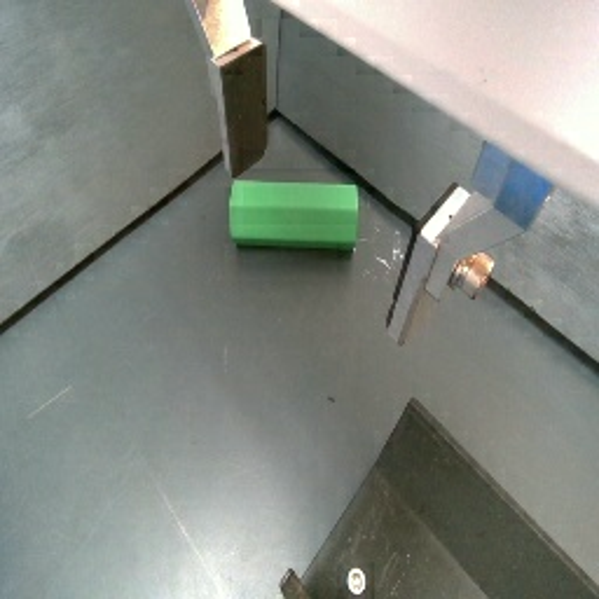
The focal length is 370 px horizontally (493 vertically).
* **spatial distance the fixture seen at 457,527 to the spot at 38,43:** 38.0 cm.
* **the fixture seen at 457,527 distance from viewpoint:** 19.9 cm.
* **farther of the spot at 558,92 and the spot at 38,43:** The spot at 38,43.
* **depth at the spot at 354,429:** 24.2 cm.
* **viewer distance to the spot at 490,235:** 9.8 cm.
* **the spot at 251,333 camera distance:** 27.6 cm.
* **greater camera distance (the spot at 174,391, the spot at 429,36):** The spot at 174,391.
